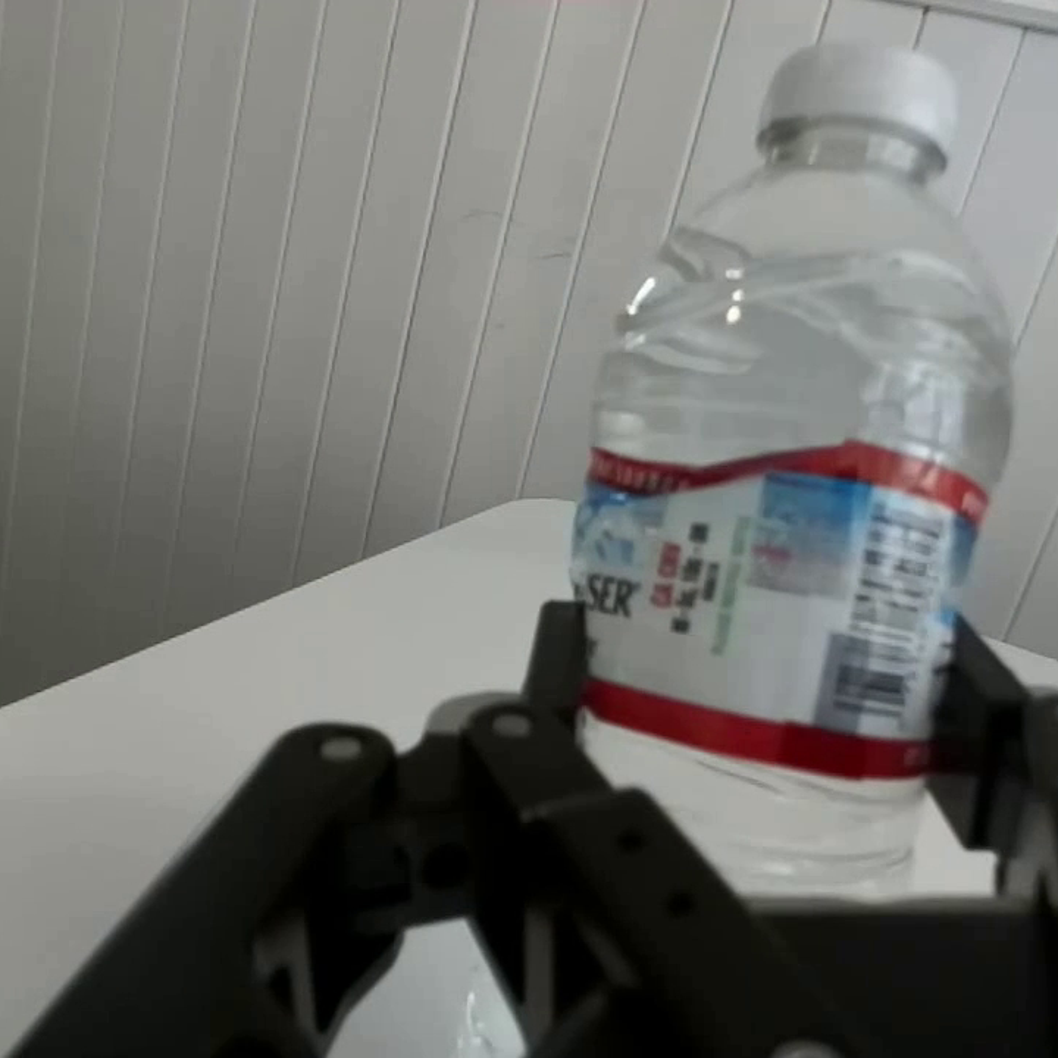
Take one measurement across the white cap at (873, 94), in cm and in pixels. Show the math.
Physical span ≈ 2.7 cm
Endpoints: (770, 83), (956, 104)
Apparent span = √((956 − 770)² + (104 − 83)²) = 187 px
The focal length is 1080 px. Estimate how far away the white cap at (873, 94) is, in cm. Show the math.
Distance = focal length × physical span / apparent span = 1080 × 2.7 / 187 = 15.6 cm
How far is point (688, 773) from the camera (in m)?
0.147
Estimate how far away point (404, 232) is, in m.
1.134
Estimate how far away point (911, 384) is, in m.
0.140
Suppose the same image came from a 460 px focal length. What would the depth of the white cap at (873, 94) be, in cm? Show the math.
Distance = focal length × physical span / apparent span = 460 × 2.7 / 187 = 6.6 cm
